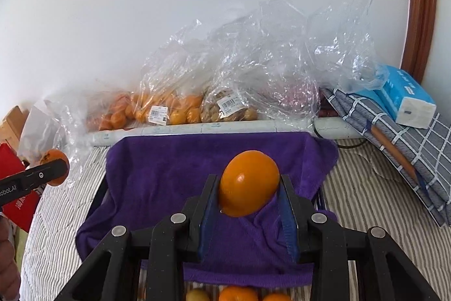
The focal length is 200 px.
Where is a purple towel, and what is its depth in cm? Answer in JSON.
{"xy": [153, 174], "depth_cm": 29.6}
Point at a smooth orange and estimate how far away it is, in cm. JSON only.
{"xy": [248, 183], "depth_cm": 10.2}
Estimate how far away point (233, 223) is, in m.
0.229
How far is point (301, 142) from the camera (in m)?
0.286
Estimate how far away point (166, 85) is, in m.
0.402
